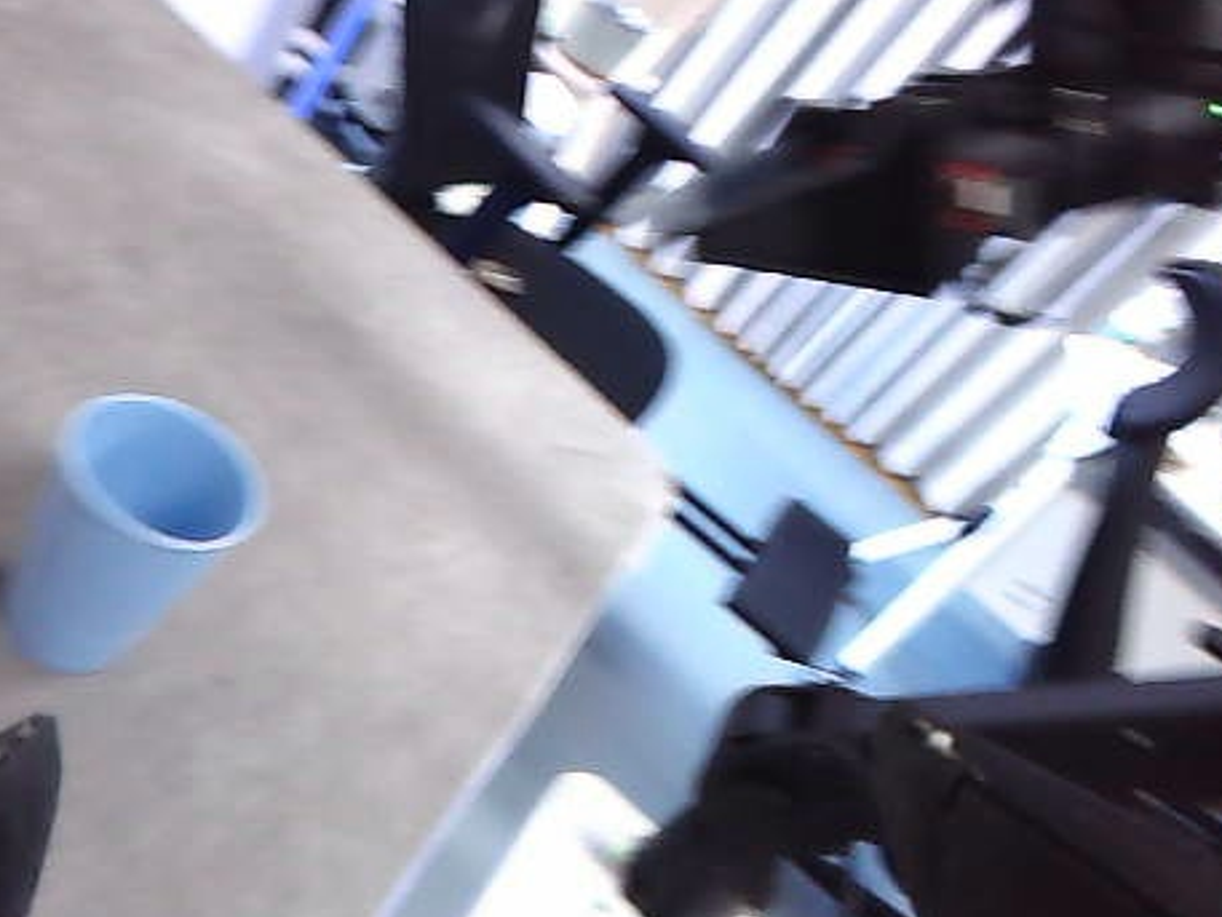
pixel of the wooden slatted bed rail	Not in this picture
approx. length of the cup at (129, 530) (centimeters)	13.0
